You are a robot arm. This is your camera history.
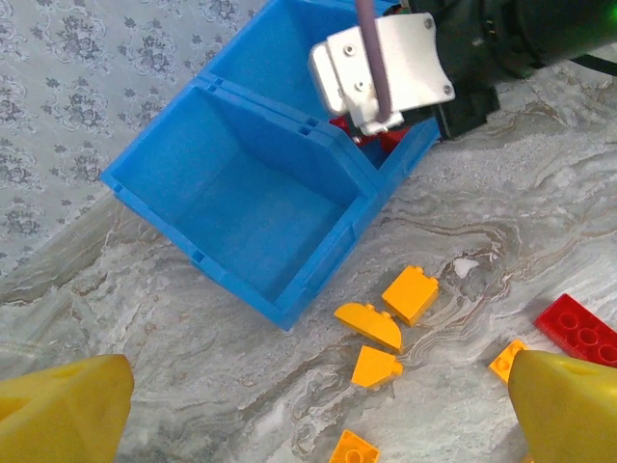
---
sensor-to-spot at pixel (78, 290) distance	18.9 in
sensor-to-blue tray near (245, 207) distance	17.9 in
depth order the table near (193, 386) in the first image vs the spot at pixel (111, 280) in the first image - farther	the spot at pixel (111, 280) in the first image
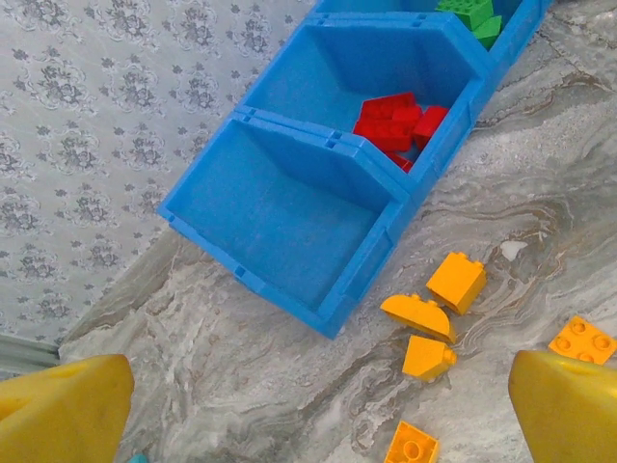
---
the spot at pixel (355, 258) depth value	13.7 in
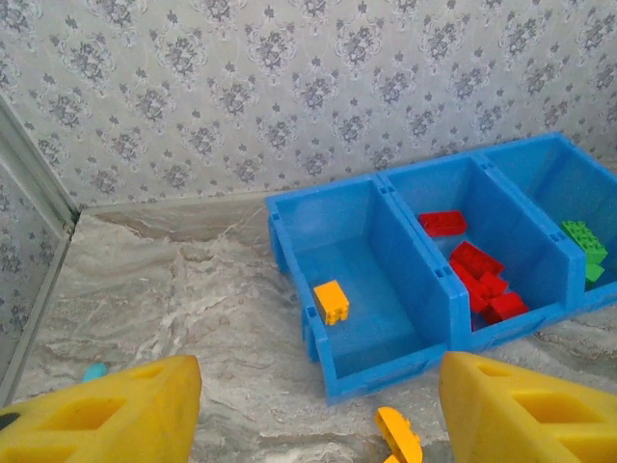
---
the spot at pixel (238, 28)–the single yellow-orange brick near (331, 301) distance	14.1 in
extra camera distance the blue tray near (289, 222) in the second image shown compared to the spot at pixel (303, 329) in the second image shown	2.9 in
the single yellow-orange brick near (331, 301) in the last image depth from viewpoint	18.3 in
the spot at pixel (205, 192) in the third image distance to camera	25.8 in
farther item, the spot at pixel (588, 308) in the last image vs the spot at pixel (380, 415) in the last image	the spot at pixel (588, 308) in the last image
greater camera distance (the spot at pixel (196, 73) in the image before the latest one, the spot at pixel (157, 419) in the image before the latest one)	the spot at pixel (196, 73) in the image before the latest one
